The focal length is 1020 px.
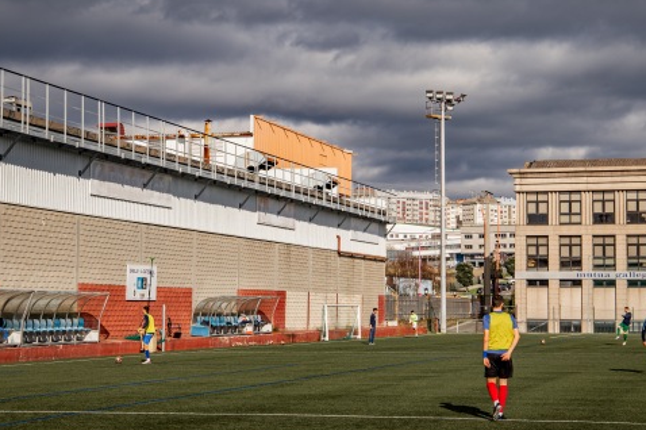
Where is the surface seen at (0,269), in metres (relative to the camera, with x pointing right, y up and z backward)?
(-12.33, -2.09, -39.05)

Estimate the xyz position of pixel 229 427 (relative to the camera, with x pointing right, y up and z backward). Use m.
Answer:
(-1.35, -3.05, -14.65)

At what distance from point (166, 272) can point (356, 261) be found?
27165 millimetres

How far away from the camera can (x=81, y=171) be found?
4484 centimetres

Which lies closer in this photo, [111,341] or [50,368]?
[50,368]

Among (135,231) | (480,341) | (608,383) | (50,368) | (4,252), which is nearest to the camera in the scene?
(608,383)

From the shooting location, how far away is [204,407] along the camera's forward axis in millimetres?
17597

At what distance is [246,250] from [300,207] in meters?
8.54

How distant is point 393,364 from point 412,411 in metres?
14.9

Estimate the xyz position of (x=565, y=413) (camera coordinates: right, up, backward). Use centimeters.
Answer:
(403, -329, -1698)

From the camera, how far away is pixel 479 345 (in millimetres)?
50553

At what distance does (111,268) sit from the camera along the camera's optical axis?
151 feet

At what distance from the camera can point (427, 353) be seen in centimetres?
4061

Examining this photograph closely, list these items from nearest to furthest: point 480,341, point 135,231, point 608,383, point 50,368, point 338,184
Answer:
point 608,383, point 50,368, point 135,231, point 480,341, point 338,184

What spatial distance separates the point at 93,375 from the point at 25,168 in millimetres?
17038

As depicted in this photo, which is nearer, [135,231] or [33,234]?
[33,234]

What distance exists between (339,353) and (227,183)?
18.9m

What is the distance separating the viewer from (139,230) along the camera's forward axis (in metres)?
49.0

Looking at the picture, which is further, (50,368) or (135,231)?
(135,231)

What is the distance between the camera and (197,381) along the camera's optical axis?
78.6 ft

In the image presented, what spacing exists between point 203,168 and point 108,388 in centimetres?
3493

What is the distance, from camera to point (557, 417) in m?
16.4

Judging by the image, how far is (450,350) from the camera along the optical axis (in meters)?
43.6
